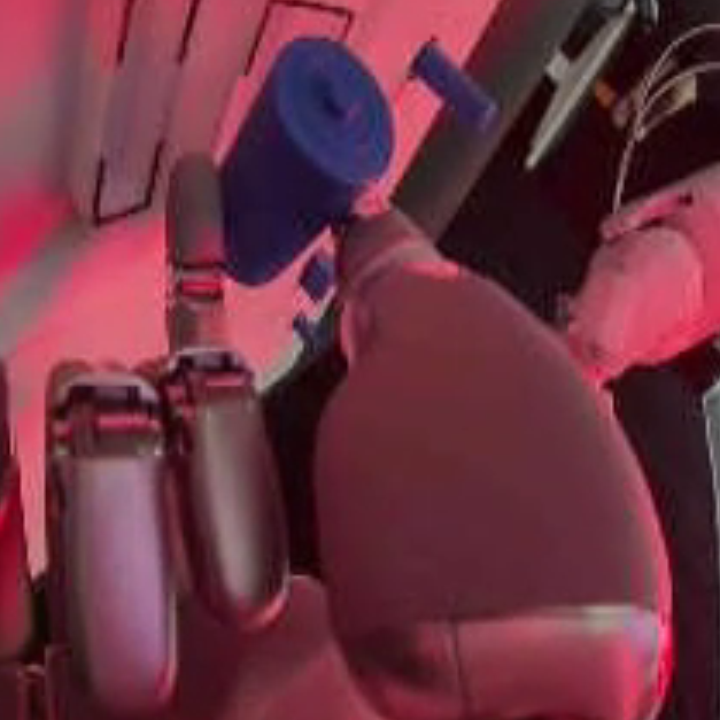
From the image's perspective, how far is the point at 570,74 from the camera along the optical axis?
1441 millimetres

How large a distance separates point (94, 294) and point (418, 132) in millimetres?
246

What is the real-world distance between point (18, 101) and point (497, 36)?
345 millimetres

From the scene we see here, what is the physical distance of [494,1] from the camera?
0.262 m

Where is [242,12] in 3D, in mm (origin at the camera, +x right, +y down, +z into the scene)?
(-25, -64, 92)

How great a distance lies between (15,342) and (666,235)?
0.443 meters

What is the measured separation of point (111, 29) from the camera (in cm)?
7.4

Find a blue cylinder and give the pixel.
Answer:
[304,156]

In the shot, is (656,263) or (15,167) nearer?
(15,167)

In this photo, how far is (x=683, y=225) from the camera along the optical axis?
0.351m

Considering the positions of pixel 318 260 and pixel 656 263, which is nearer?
pixel 318 260

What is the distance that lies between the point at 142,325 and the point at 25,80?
112 mm

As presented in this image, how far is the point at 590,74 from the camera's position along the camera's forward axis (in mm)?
1389

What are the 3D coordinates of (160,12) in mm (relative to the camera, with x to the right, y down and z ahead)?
(-40, -58, 78)

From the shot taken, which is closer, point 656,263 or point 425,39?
point 425,39

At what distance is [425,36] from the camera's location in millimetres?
214

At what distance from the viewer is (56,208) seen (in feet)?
0.333

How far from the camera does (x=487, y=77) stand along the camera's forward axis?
0.372m
